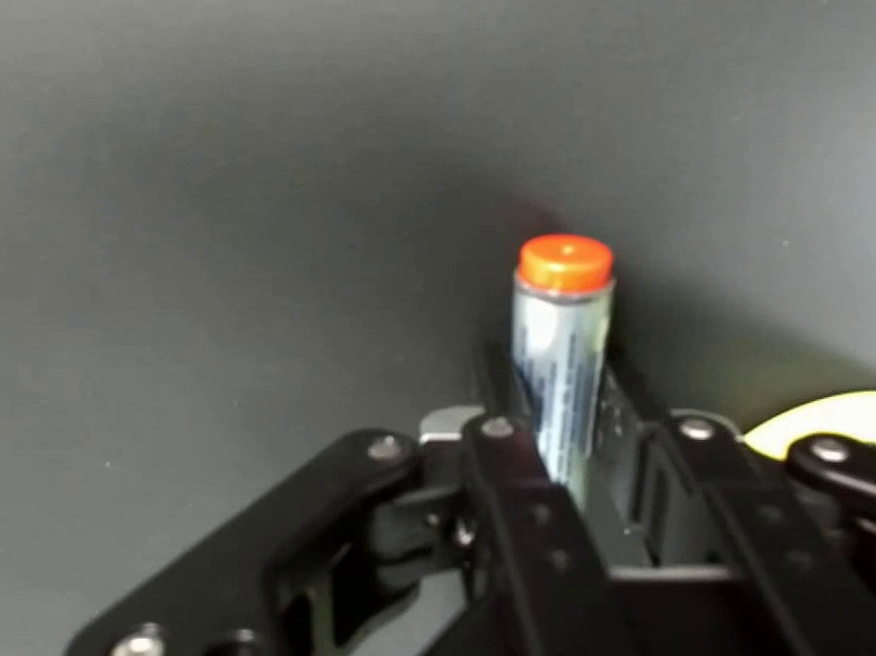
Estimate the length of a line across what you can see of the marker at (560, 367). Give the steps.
Actual span: about 1.7 cm
Opposite edges: (514, 362), (599, 372)
Span in pixels = sqrt((599 - 514)^2 + (372 - 362)^2) = 86 px
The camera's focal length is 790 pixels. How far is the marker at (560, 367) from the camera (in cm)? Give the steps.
Distance from the camera = focal length * actual span / span in pixels = 790 * 1.7 / 86 = 15.6 cm
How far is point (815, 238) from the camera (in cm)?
16.4
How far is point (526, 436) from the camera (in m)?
0.126
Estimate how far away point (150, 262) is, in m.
0.165
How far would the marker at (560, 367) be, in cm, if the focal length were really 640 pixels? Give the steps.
Distance from the camera = focal length * actual span / span in pixels = 640 * 1.7 / 86 = 12.7 cm
